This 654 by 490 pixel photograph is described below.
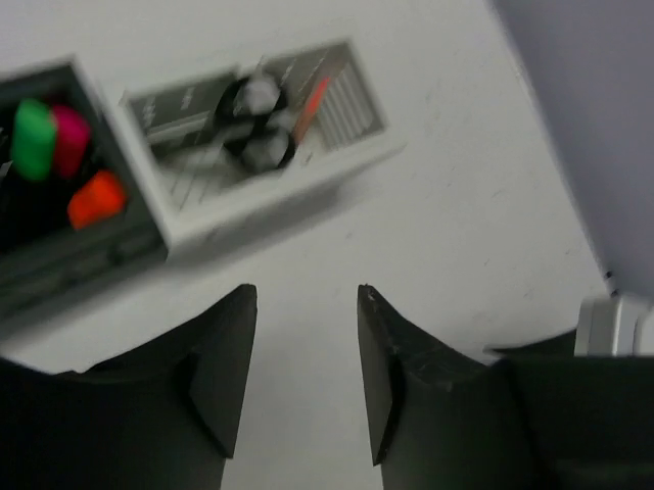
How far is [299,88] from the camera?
0.312 metres

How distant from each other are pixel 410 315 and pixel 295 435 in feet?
0.558

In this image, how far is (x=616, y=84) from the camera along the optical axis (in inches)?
20.02

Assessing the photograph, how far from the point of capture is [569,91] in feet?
1.832

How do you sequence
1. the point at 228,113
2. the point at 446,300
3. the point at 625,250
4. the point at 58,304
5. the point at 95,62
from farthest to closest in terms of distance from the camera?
1. the point at 625,250
2. the point at 446,300
3. the point at 95,62
4. the point at 58,304
5. the point at 228,113

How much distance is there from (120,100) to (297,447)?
32.4cm

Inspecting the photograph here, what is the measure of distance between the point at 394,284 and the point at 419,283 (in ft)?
0.103

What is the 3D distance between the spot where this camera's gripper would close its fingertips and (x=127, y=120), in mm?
165

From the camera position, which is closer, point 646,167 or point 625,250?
point 646,167

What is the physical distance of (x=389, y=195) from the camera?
1.467 ft

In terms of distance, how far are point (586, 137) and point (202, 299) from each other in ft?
1.855

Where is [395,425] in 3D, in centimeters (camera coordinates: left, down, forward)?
(-1.5, 3.4, 7.6)

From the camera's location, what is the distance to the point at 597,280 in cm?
55.2

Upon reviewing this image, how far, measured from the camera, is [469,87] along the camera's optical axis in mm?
511

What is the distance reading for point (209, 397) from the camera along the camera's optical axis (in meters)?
0.093

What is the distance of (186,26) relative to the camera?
38.9cm

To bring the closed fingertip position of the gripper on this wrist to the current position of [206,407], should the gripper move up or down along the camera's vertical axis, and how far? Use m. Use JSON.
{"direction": "down", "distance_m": 0.019}

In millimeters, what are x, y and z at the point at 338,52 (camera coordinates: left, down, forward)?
(-15, -147, 300)

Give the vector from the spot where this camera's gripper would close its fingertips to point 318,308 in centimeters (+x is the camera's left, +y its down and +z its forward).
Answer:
(-0.4, 4.3, 25.1)

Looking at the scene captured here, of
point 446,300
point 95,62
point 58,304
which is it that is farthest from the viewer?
point 446,300

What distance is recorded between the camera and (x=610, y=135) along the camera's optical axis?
1.769 feet

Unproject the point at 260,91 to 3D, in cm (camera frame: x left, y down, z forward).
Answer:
(4.0, -10.6, 26.8)

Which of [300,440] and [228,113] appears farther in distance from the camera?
[300,440]

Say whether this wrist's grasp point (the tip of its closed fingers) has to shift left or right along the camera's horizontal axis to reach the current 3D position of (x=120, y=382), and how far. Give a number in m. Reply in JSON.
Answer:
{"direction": "left", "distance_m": 0.022}

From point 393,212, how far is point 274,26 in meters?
0.238

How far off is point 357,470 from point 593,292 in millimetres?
405

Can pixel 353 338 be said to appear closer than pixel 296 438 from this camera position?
No
